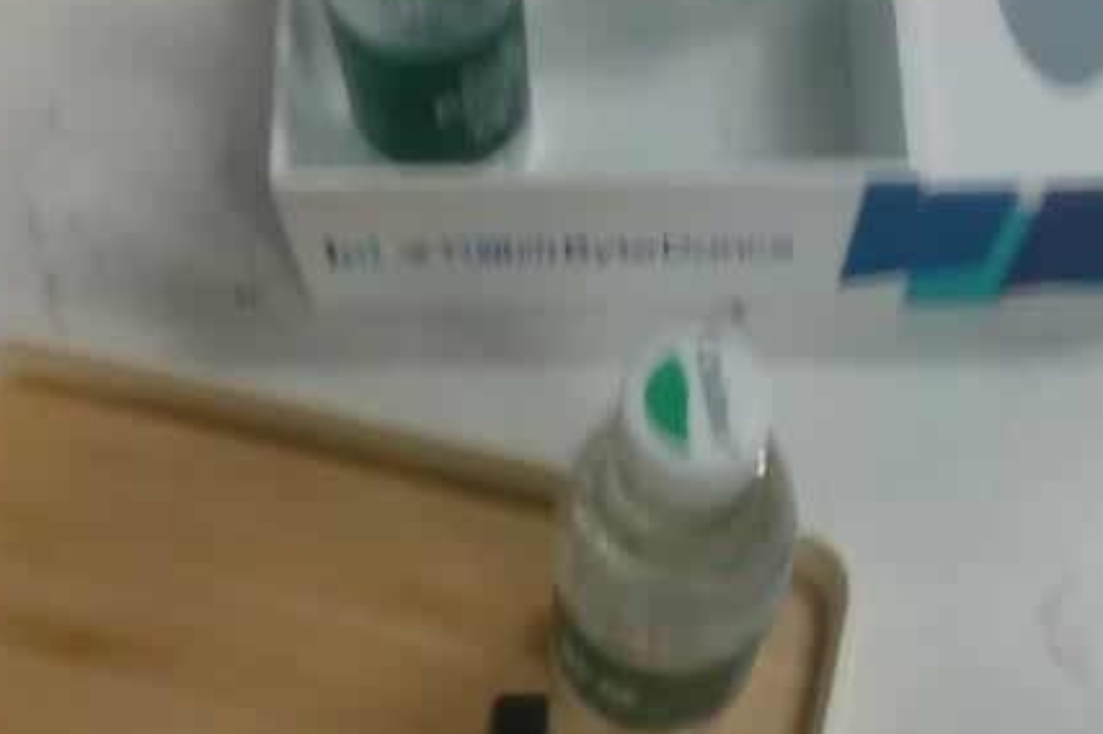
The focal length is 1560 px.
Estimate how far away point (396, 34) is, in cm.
44.3
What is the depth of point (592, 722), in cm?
46.4
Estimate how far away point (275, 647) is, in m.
0.472
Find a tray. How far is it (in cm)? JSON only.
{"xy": [140, 644], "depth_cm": 47.1}
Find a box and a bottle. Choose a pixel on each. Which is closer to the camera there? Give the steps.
Box: pixel (1042, 99), depth ~ 47.0 cm
Bottle: pixel (678, 551), depth ~ 36.3 cm
Depths: 36.3 < 47.0
Answer: bottle
